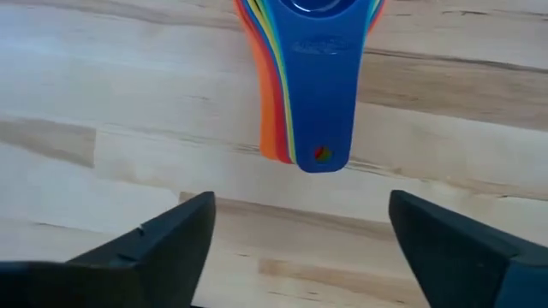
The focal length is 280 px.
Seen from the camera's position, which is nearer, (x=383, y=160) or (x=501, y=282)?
(x=501, y=282)

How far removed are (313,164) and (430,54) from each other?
131mm

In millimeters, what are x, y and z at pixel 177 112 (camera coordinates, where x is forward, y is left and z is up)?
(209, 77, 33)

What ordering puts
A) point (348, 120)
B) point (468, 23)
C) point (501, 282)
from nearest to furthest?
point (501, 282) → point (348, 120) → point (468, 23)

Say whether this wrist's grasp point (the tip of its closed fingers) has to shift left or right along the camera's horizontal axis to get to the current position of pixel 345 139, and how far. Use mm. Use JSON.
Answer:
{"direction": "right", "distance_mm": 25}

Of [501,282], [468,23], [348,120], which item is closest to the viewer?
[501,282]

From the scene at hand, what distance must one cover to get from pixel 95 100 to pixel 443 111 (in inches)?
10.38

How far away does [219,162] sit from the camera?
213mm

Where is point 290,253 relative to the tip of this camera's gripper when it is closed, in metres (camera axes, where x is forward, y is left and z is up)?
(0.112, 0.002, -0.060)

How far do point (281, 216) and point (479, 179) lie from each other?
15.6 centimetres

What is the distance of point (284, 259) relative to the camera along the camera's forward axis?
8.72 inches

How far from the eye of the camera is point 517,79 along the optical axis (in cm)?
20.3

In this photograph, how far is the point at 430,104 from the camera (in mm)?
206

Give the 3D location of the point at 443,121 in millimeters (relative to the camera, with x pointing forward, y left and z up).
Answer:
(208, -123, 25)

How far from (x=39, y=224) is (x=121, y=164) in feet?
0.281

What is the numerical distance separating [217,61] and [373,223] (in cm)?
17.3

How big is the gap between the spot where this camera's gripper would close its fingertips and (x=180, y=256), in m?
0.051

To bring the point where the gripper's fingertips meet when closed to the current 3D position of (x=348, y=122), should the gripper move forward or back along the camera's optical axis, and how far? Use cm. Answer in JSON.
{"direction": "forward", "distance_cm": 3.6}

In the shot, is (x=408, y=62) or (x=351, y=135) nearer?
(x=351, y=135)

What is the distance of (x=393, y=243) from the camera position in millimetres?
219

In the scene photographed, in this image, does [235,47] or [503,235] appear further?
[235,47]

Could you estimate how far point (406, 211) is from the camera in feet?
0.314

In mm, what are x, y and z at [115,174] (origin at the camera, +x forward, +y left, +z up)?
(216, 129, -15)

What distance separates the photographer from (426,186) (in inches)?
8.40

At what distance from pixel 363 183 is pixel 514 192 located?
4.64 inches

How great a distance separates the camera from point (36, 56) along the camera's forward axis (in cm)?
20.6

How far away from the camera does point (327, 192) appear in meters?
0.215
